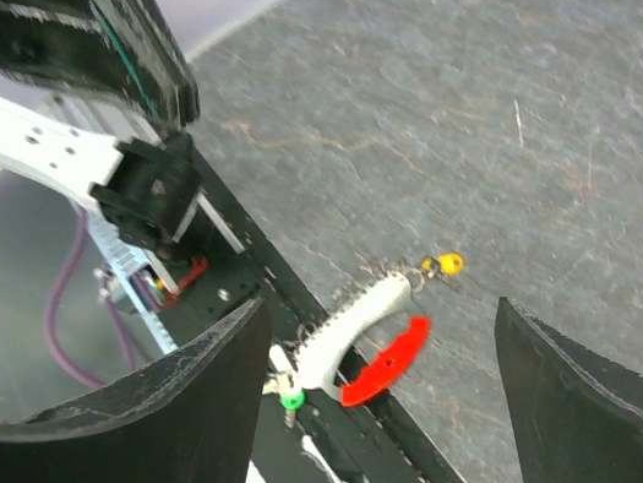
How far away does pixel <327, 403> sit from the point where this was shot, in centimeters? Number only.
51
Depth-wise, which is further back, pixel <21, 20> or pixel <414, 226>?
pixel <414, 226>
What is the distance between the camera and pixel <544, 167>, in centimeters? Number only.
57
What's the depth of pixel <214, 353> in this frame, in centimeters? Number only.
11
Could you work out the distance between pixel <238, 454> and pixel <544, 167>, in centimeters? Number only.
54
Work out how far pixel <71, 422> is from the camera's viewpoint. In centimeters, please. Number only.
8
